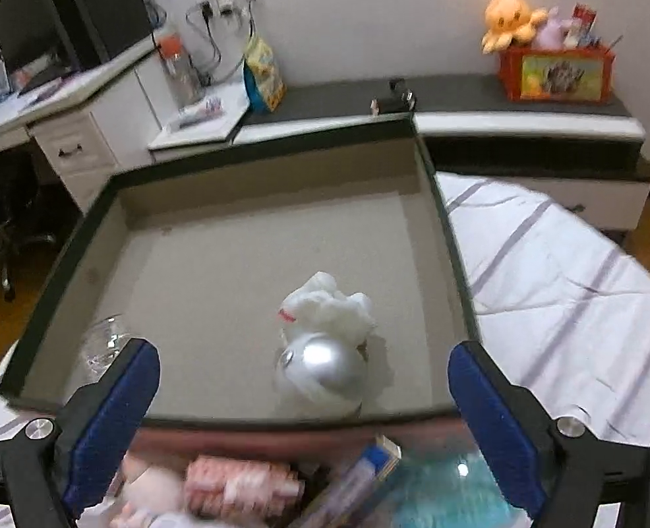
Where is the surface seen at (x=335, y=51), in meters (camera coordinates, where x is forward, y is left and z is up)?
(1.196, -0.041, 0.688)

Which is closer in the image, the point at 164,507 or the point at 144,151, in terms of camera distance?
the point at 164,507

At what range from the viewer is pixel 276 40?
120.1cm

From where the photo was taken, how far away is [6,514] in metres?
0.174

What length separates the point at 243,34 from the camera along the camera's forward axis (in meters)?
1.188

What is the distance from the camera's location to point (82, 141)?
988mm

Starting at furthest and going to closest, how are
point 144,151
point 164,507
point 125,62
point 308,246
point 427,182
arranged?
point 144,151
point 125,62
point 308,246
point 427,182
point 164,507

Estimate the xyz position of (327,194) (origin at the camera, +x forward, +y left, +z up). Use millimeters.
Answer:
(334, -2, 57)

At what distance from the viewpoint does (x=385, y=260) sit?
0.276 meters

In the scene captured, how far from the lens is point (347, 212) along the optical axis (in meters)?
0.316

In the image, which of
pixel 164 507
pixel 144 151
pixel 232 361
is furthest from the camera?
pixel 144 151

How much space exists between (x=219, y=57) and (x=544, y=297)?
1.376 metres

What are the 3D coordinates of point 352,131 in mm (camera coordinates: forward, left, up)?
(309, -22, 104)

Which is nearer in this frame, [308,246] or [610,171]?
[308,246]

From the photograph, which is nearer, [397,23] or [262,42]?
[397,23]

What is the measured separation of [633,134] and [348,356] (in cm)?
106.4

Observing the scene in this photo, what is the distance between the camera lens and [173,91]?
1.257 m

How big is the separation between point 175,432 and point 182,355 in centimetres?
8.7

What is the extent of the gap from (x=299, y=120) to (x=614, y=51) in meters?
1.073

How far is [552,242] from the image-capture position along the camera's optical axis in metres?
0.252

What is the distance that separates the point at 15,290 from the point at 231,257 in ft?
6.039

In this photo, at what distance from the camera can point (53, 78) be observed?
45.26 inches

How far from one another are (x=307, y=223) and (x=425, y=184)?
0.316 ft
